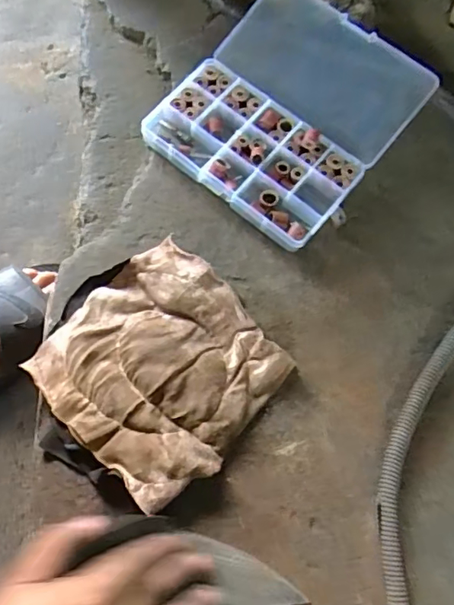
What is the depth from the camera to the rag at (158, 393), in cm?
39.2
